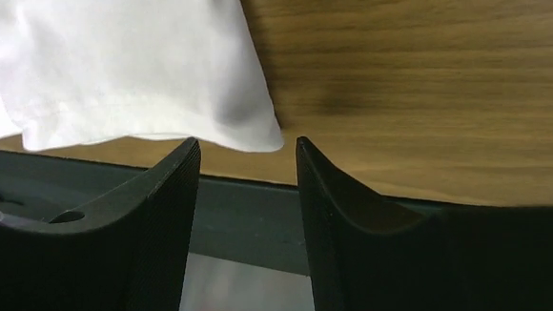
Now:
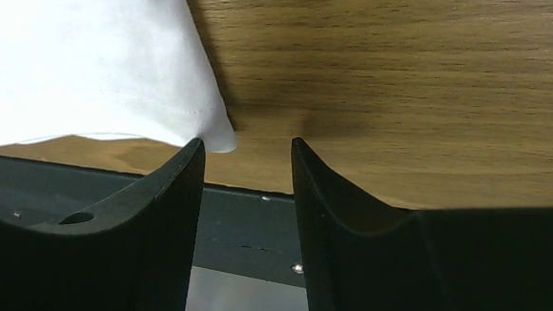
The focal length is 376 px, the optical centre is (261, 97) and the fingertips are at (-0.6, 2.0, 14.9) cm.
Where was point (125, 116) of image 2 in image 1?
[178, 118]
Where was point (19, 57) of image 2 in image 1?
[84, 66]
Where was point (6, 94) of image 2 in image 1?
[71, 100]
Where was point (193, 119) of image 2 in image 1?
[242, 119]
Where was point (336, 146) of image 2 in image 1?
[379, 142]
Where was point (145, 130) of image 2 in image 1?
[197, 130]
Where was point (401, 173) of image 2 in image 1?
[444, 167]
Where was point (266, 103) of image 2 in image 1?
[314, 102]
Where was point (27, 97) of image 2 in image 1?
[90, 102]
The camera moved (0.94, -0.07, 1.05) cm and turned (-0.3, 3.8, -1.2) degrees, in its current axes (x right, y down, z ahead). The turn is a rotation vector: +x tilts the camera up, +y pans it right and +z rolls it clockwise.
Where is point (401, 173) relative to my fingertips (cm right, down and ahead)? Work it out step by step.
Match in image 1: (444, 167)
Lens distortion: small
Without the rotation = (444, 167) rotated by (0.3, -3.8, 1.2) degrees = (413, 166)
Shift in x = 413 − 401 = 12 px
Pixels from centre = 413 − 261 = 152 px
Depth = (focal length × move right − pixels from centre × move ahead) / shift = (376 × 0.94 − 152 × 1.05) / 12 = (353.44 − 159.6) / 12 = 193.84 / 12 = 16.2 cm
Right of the camera = (x − centre x) × depth / focal length = (401 − 261) × 16.2 / 376 = 6.0 cm
Down from the camera = (y − centre y) × depth / focal length = (173 − 97) × 16.2 / 376 = 3.3 cm
From the fingertips = (right, down, depth) − fingertips = (6.0, 3.3, 16.2) − (-0.6, 2.0, 14.9) = (6.6, 1.3, 1.3) cm
Between the fingers? no
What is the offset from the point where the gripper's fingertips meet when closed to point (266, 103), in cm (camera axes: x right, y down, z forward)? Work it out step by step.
Match in image 1: (314, 102)
Lens distortion: small
Without the rotation = (314, 102) rotated by (0.3, -3.8, 1.2) degrees = (289, 101)
Shift in x = 289 − 266 = 23 px
Pixels from centre = 289 − 261 = 28 px
Depth = (focal length × move right − pixels from centre × move ahead) / shift = (376 × 0.94 − 28 × 1.05) / 23 = (353.44 − 29.4) / 23 = 324.04 / 23 = 14.1 cm
Right of the camera = (x − centre x) × depth / focal length = (266 − 261) × 14.1 / 376 = 0.2 cm
Down from the camera = (y − centre y) × depth / focal length = (103 − 97) × 14.1 / 376 = 0.2 cm
From the fingertips = (right, down, depth) − fingertips = (0.2, 0.2, 14.1) − (-0.6, 2.0, 14.9) = (0.8, -1.8, -0.8) cm
Between the fingers? maybe
